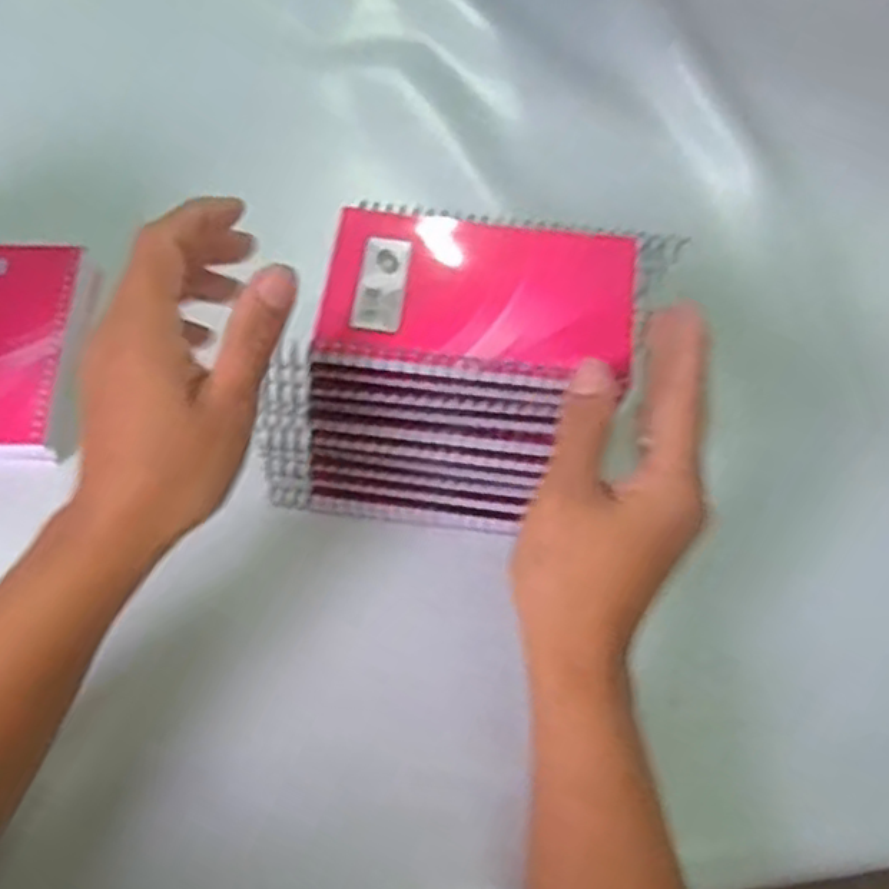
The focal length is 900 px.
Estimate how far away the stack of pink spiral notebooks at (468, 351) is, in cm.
42.2
